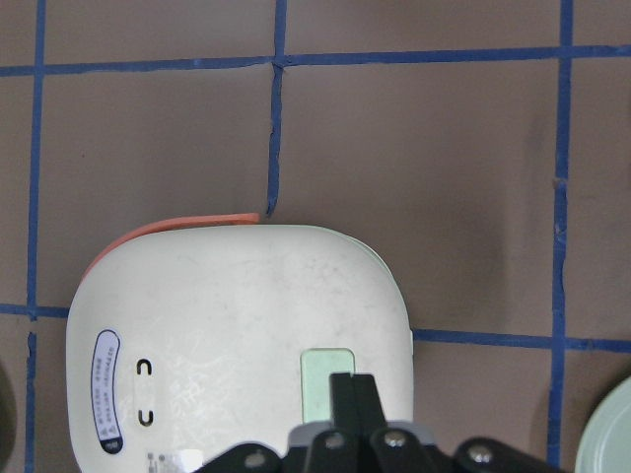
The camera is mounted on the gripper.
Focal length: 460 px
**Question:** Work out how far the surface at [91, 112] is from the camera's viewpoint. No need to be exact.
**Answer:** About 17 inches

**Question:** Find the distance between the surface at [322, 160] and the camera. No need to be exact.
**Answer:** About 16 inches

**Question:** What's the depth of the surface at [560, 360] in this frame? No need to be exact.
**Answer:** About 14 inches

